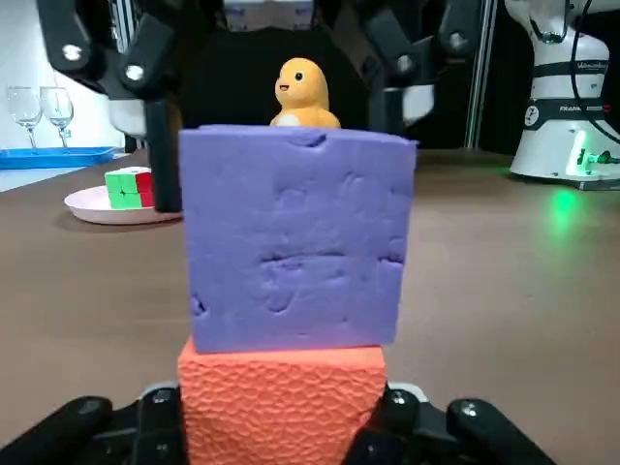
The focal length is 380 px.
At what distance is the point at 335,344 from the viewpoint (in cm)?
10.2

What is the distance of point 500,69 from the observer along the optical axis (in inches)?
47.40

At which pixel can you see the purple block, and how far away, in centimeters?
[294,237], 9.1 centimeters

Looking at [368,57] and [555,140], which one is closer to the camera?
[368,57]

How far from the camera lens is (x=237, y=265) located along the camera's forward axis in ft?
0.302

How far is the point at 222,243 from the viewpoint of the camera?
9.0 cm

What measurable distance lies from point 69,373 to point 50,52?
0.152m

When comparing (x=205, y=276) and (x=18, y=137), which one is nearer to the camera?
(x=205, y=276)

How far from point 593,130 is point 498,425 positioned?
0.760 meters

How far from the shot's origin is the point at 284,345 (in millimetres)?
100

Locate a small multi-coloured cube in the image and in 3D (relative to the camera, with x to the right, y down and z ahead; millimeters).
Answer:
[126, 185], at (-230, -65, 464)

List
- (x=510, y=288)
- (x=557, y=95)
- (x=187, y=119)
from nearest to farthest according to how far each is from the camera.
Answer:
(x=510, y=288) → (x=557, y=95) → (x=187, y=119)

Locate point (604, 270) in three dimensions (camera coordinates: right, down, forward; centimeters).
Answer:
(25.0, 2.8, 31.7)

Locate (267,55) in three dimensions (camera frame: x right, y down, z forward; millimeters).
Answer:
(-142, -589, 1209)

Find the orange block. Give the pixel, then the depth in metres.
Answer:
(281, 382), 0.098 metres

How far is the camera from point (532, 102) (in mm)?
699

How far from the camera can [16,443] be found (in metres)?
0.087

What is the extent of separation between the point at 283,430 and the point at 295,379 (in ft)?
0.057

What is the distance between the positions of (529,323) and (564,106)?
0.591m

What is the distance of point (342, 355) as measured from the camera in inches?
3.99
